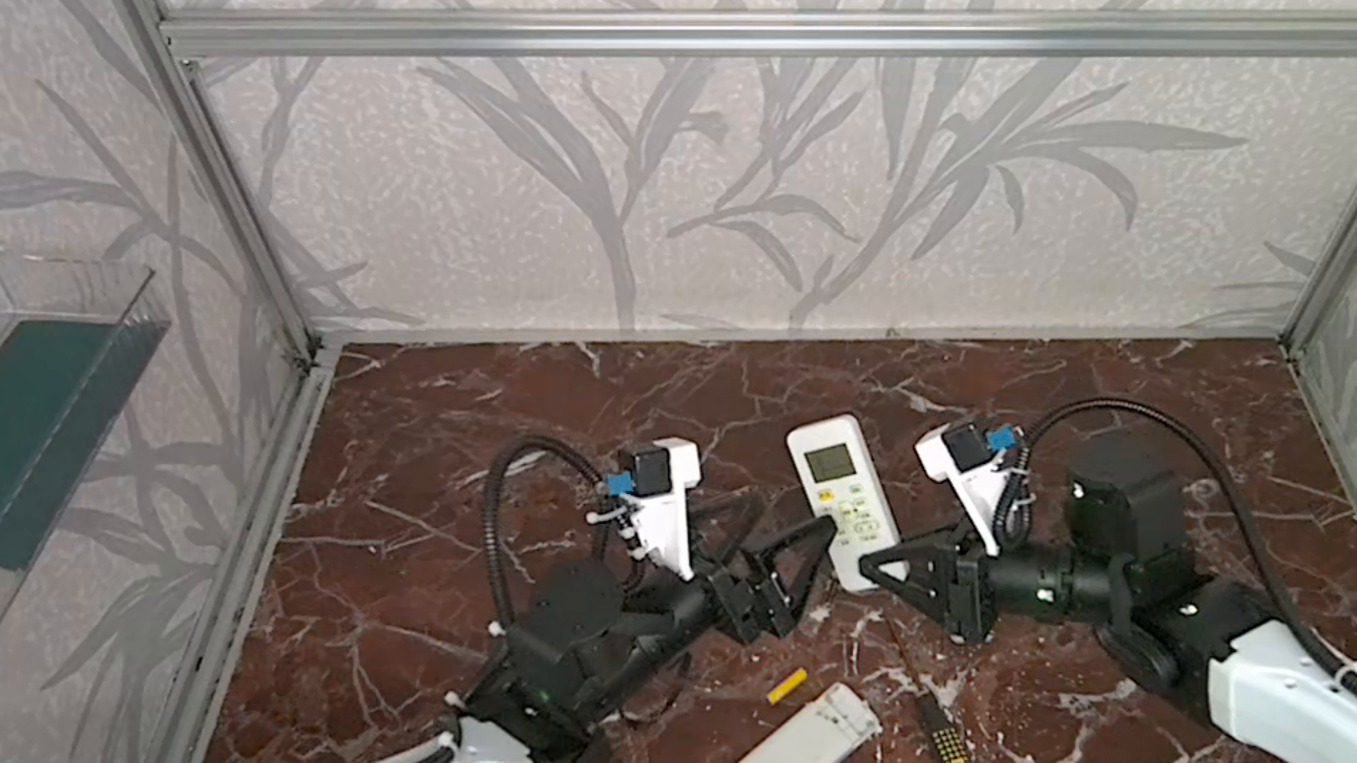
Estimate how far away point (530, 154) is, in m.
1.096
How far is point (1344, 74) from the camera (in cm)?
103.4
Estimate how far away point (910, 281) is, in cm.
124.1
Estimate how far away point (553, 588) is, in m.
0.634
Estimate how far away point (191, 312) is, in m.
1.069
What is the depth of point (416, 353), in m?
1.265
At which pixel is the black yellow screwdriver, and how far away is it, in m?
(956, 756), 0.896 m
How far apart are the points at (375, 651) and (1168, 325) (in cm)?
98.4
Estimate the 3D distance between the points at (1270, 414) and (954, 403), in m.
0.358
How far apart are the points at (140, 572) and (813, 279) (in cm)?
76.1
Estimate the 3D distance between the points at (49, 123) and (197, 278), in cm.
24.5
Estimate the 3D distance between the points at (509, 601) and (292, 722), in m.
0.453
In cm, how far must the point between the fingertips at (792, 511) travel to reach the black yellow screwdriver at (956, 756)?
28.8
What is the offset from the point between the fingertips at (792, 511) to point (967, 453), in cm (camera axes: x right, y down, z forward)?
11.7, -4.5, -6.1
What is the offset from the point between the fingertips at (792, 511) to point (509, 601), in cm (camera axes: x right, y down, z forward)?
-17.3, 4.1, -15.8
